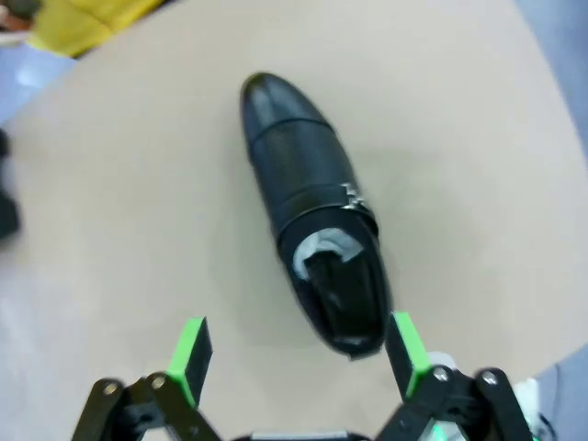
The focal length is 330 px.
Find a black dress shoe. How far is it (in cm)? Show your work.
Position in the image: (323, 222)
Edge pixels: (272, 226), (363, 198)
Apparent size = √((363 − 272)² + (226 − 198)²) = 95 px
True size ≈ 7.1 cm
Distance from the camera = focal length × true size ÷ apparent size = 330 × 7.1 ÷ 95 = 24.7 cm
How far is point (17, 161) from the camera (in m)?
0.364
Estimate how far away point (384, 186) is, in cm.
31.8
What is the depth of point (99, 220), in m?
0.351
